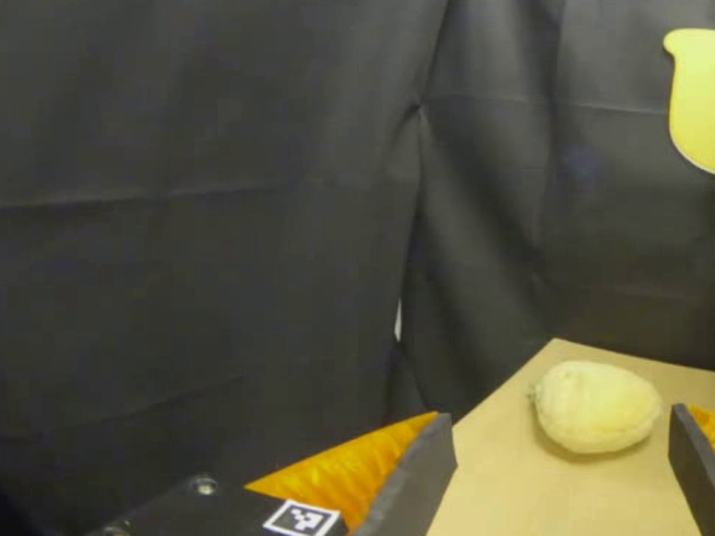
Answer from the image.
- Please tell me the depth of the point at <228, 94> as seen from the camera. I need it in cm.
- 75.2 centimeters
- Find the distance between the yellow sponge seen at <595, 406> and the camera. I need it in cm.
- 57.3 centimeters
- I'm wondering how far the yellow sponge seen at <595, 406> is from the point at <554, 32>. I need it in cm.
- 79.0 centimeters
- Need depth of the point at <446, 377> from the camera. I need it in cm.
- 115.6 centimeters
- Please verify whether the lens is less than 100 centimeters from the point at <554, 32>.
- yes
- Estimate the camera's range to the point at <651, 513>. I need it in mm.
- 425 millimeters
